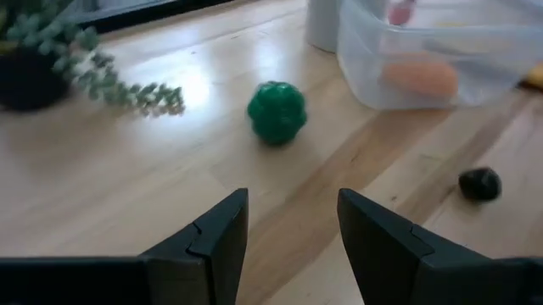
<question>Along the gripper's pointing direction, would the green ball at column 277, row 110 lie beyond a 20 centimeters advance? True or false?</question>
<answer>False.</answer>
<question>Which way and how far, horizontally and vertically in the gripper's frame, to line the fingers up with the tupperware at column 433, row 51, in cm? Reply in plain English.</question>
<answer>The alignment correction needed for the tupperware at column 433, row 51 in the gripper frame is 11.2 centimeters right and 5.9 centimeters up.</answer>
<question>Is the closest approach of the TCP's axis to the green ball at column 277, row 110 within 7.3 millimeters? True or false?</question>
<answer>False.</answer>
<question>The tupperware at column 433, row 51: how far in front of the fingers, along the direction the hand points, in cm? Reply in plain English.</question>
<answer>In the gripper's forward direction, the gap from the tips to the tupperware at column 433, row 51 measures 12.8 centimeters.</answer>
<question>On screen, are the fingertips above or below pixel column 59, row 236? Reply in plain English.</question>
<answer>In the photo, the fingertips are above pixel column 59, row 236.</answer>
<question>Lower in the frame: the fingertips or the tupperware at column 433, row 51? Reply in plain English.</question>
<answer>The fingertips are lower in the frame.</answer>
